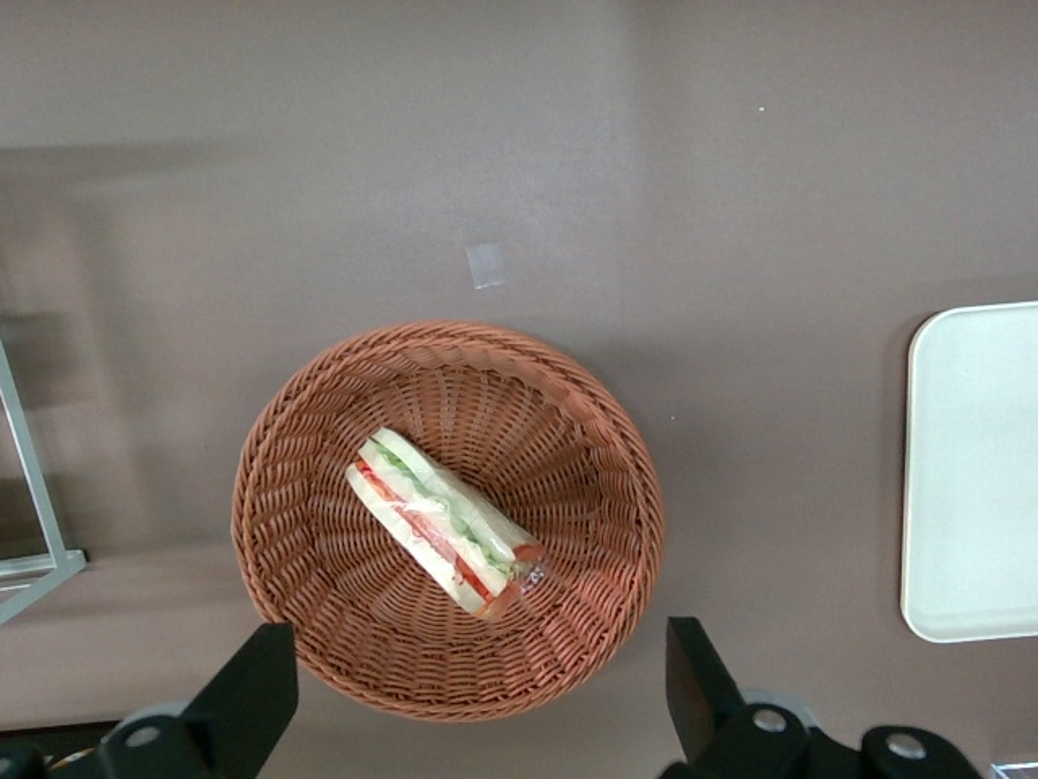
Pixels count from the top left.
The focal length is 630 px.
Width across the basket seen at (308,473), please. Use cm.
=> 29.4
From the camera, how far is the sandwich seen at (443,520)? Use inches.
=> 15.3
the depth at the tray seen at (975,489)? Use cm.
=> 47.9
